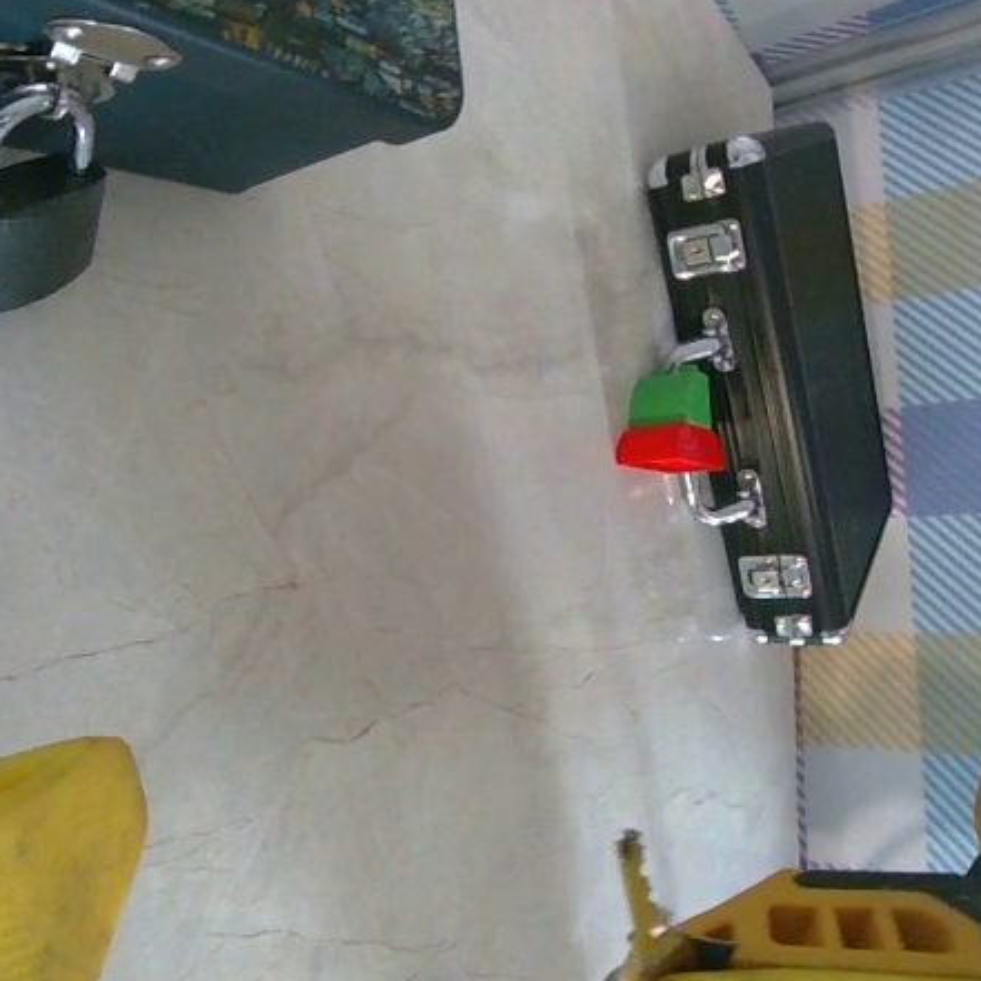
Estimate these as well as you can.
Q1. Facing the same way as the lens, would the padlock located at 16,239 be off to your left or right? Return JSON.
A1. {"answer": "left"}

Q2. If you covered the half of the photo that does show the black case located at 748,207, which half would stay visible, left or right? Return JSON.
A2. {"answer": "left"}

